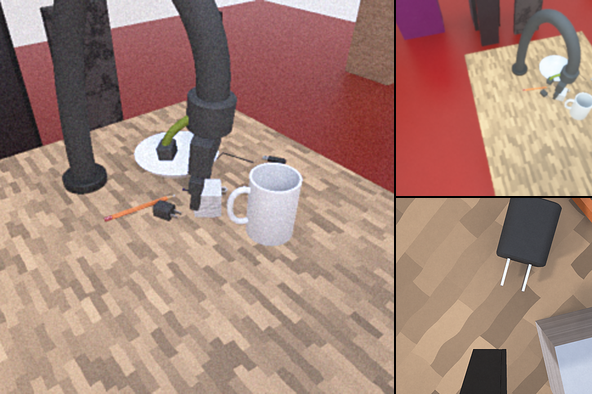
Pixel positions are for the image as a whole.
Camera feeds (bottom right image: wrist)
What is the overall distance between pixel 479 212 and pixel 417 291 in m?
0.063

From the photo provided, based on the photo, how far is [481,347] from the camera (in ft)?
0.477

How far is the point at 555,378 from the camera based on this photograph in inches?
4.51

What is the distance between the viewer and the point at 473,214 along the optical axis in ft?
0.445

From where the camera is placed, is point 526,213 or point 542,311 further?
point 542,311

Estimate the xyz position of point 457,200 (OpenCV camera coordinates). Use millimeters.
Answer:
(-22, -59, 135)

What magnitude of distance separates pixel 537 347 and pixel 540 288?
4.0 centimetres

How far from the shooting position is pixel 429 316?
0.143 metres

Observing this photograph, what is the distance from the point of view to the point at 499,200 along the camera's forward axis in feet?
0.441

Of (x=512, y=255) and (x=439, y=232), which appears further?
(x=439, y=232)

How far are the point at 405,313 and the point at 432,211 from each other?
6.6 cm

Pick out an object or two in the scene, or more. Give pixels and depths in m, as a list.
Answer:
- plug (528, 232): 0.112 m
- block (591, 351): 0.094 m

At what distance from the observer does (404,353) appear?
0.147m

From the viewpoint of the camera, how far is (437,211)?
0.136 m

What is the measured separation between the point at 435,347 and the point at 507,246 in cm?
8.2

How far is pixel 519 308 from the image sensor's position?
142 mm

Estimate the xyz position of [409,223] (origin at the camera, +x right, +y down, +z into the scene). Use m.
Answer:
(-0.052, -0.045, 0.137)
